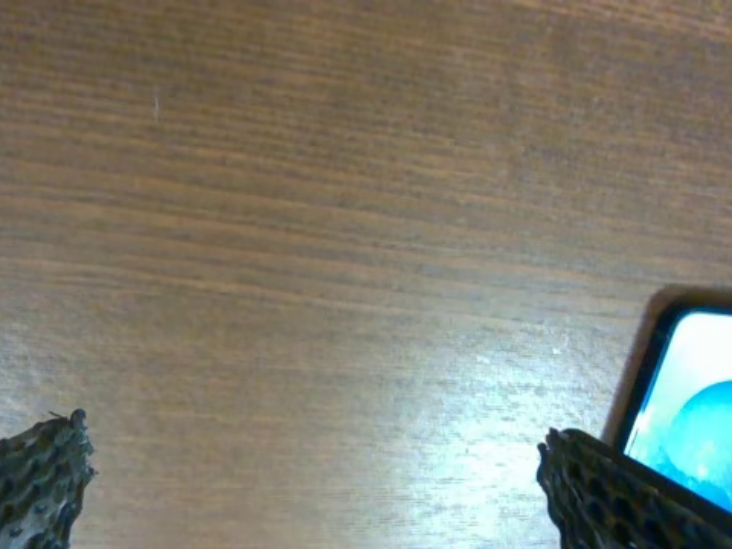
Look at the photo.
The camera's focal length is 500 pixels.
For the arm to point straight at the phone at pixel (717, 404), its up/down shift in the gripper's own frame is 6.6 cm down.
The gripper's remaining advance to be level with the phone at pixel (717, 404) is 8.9 cm.
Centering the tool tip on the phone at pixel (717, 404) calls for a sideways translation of 16.4 cm to the right.
